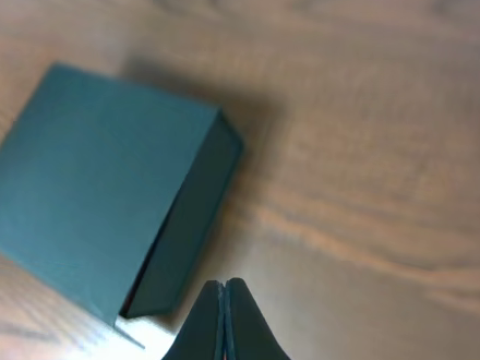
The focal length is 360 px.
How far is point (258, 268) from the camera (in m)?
0.322
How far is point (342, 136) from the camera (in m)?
0.329
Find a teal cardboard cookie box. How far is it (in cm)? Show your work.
Location: (93, 203)
Edge pixels: (51, 286), (169, 93)
Apparent span = √((169 − 51)² + (286 − 93)²) = 226 px
Physical span ≈ 18.2 cm
Distance = focal length × physical span ÷ apparent span = 360 × 18.2 ÷ 226 = 29.0 cm
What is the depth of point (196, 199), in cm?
30.2
